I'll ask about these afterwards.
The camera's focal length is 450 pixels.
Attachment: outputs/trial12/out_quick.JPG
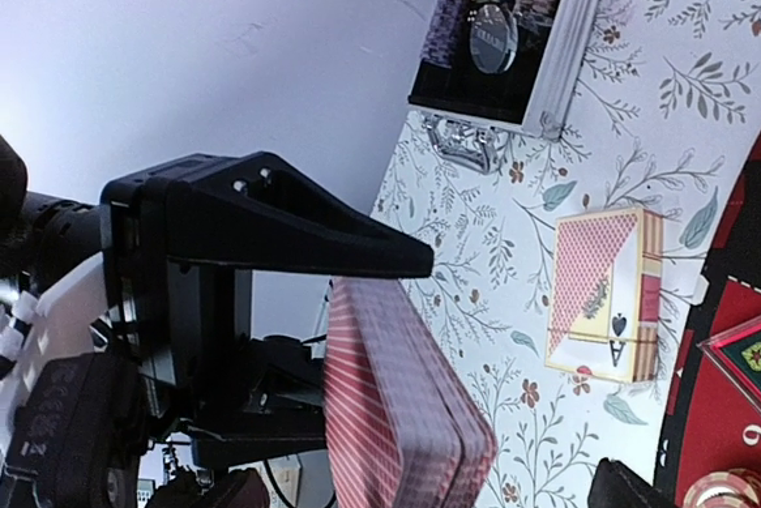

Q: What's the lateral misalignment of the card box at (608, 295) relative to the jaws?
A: 9.8 cm to the right.
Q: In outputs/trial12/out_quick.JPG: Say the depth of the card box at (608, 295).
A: ~22.0 cm.
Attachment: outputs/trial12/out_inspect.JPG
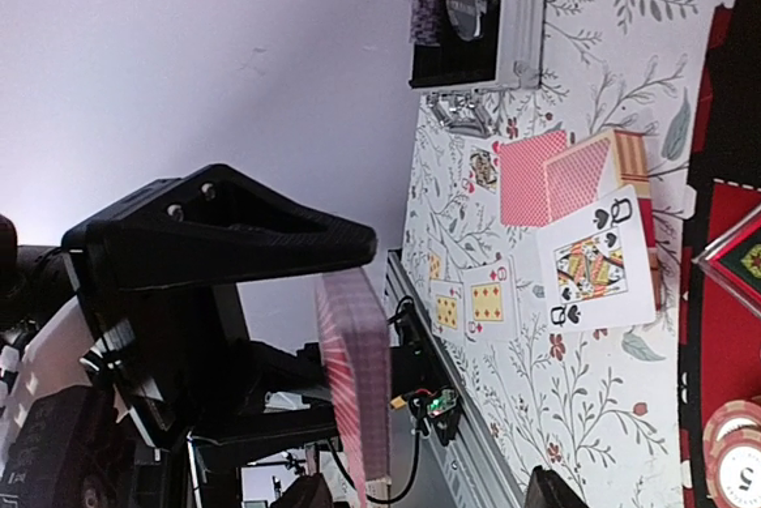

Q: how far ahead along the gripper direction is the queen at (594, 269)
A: ~13.0 cm.
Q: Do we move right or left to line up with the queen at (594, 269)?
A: Right.
